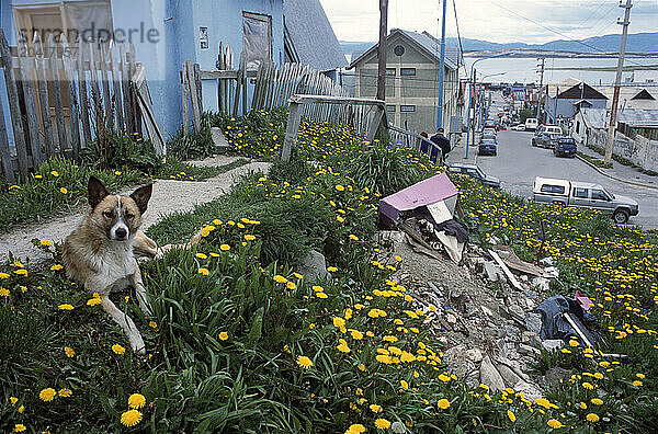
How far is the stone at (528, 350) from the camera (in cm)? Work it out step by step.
Opposite edges: (517, 346), (540, 353)
True size ≈ 28.4 cm
Apparent size = sqrt((540 - 517)^2 + (353 - 346)^2) = 24 px
Focal length ≈ 520 px
Depth = focal length * true size / apparent size = 520 * 28.4 / 24 = 615.3 cm
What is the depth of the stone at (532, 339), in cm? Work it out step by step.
Opposite edges: (521, 335), (541, 341)
True size ≈ 26.1 cm
Apparent size = sqrt((541 - 521)^2 + (341 - 335)^2) = 21 px
Depth = focal length * true size / apparent size = 520 * 26.1 / 21 = 646.3 cm
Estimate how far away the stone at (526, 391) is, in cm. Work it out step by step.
Opposite edges: (515, 383), (541, 398)
True size ≈ 29.4 cm
Apparent size = sqrt((541 - 515)^2 + (398 - 383)^2) = 30 px
Depth = focal length * true size / apparent size = 520 * 29.4 / 30 = 509.6 cm
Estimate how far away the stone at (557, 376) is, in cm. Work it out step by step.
Opposite edges: (545, 383), (570, 369)
True size ≈ 30.2 cm
Apparent size = sqrt((570 - 545)^2 + (383 - 369)^2) = 29 px
Depth = focal length * true size / apparent size = 520 * 30.2 / 29 = 541.5 cm
